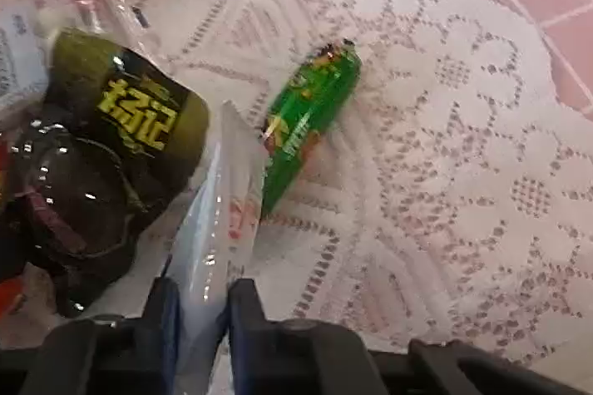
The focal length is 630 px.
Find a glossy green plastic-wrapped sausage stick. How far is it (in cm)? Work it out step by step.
Pixel: (323, 84)
Opposite edges: (271, 104), (319, 136)
Apparent size = √((319 - 271)² + (136 - 104)²) = 58 px
Physical size ≈ 2.2 cm
Distance = focal length × physical size / apparent size = 630 × 2.2 / 58 = 23.9 cm
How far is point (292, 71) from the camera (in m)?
0.27
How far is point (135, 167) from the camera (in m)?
0.23
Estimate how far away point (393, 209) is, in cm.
22.4
